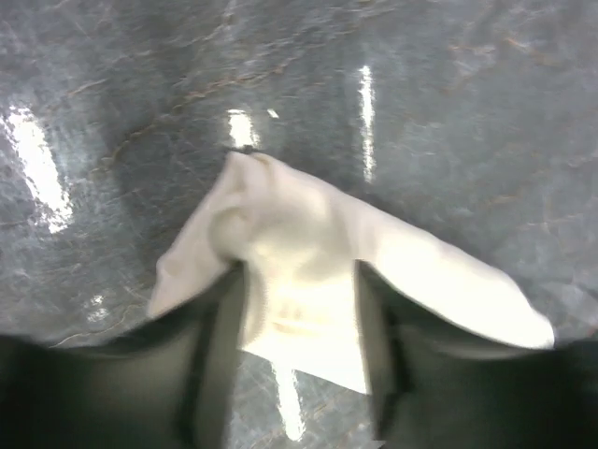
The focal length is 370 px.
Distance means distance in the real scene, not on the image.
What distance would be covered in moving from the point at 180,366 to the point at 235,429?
0.153 metres

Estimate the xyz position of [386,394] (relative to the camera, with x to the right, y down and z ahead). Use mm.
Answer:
(20, 42, 91)

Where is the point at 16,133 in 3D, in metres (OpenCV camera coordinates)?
(-0.093, -0.030, 0.116)

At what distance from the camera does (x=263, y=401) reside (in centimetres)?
19.8

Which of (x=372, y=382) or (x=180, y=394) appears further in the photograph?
(x=372, y=382)

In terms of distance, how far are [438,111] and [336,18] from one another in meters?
0.070

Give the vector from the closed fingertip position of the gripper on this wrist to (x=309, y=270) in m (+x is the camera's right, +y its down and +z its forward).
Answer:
(0.004, 0.000, 0.004)

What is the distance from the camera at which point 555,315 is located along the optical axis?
0.299 metres

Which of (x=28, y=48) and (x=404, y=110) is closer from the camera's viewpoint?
(x=28, y=48)

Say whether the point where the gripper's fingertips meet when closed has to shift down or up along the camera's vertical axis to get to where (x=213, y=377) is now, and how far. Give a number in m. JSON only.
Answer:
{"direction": "down", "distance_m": 0.020}

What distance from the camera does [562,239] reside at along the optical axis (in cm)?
26.6

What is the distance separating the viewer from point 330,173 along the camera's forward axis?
0.169 m

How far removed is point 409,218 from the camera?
197mm

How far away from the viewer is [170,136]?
135 millimetres

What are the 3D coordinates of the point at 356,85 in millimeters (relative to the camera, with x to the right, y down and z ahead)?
(23, -61, 159)

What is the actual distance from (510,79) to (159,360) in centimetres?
21.6

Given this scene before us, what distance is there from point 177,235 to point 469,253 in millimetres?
174

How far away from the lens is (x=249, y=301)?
149mm

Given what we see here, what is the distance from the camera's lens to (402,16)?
0.157 m

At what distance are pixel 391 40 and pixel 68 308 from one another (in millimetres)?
173

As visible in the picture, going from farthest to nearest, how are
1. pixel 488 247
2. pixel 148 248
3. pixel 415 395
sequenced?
pixel 488 247
pixel 148 248
pixel 415 395

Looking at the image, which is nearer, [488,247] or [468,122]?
[468,122]

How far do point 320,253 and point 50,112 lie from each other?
0.350 ft

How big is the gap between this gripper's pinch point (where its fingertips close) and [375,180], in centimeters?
6.3

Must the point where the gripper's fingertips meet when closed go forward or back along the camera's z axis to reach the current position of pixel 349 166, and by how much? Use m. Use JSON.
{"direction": "forward", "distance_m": 0.022}

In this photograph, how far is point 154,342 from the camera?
7.2cm

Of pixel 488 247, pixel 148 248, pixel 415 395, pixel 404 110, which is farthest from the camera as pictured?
pixel 488 247
